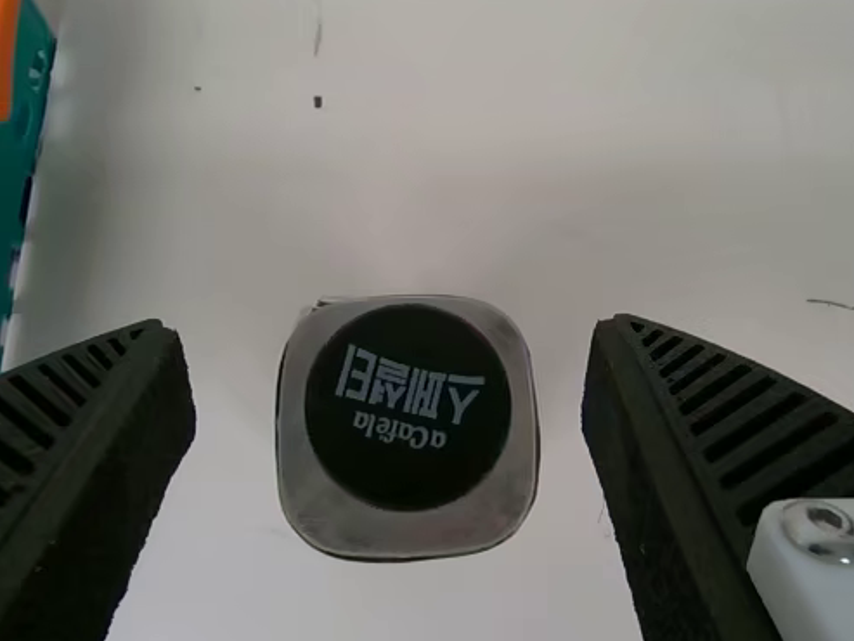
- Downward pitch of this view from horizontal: 78 deg
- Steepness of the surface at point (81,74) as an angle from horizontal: 0 deg
